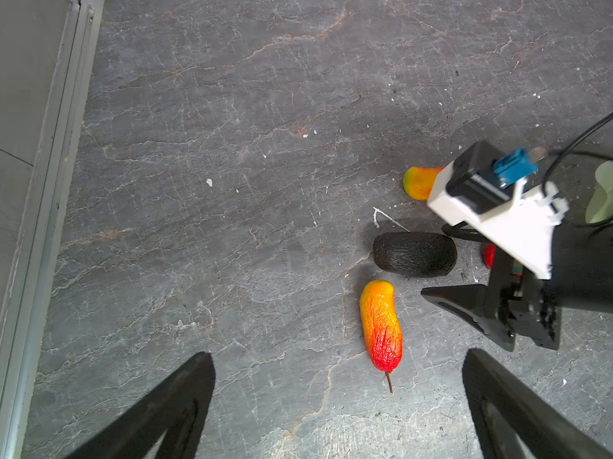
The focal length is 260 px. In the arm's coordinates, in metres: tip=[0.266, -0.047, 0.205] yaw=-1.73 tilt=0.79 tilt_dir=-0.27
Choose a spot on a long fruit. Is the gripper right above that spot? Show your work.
Long fruit: at (382, 331)
Going straight down, the gripper lands at: (319, 335)
Gap right in the picture ≈ 0.059 m
Gap up in the picture ≈ 0.004 m
Picture right, in the arm's axes = (cos(yaw), sin(yaw)) = (cos(-1.73), sin(-1.73)) = (-0.159, -0.987)
Picture up, in the arm's axes = (-sin(yaw), cos(yaw)) = (0.987, -0.159)
Move = gap right * picture right + gap up * picture up = 0.059 * (-0.159, -0.987) + 0.004 * (0.987, -0.159) = (-0.005, -0.059) m
New position = tip + move = (0.266, -0.047) + (-0.005, -0.059) = (0.261, -0.106) m
Length of the move = sqrt((-0.005)^2 + (-0.059)^2) = 0.059 m
Lined up (within 0.02 m)? 0.059 >= 0.02, so no
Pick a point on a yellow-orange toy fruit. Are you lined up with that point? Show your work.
Yellow-orange toy fruit: at (418, 180)
Going straight down, the gripper lands at: (319, 335)
Gap right in the picture ≈ 0.109 m
Gap up in the picture ≈ 0.155 m
Picture right, in the arm's axes = (cos(yaw), sin(yaw)) = (cos(-1.73), sin(-1.73)) = (-0.159, -0.987)
Picture up, in the arm's axes = (-sin(yaw), cos(yaw)) = (0.987, -0.159)
Move = gap right * picture right + gap up * picture up = 0.109 * (-0.159, -0.987) + 0.155 * (0.987, -0.159) = (0.136, -0.132) m
New position = tip + move = (0.266, -0.047) + (0.136, -0.132) = (0.402, -0.179) m
Length of the move = sqrt(0.136^2 + (-0.132)^2) = 0.190 m
Lined up (within 0.02 m)? 0.190 >= 0.02, so no
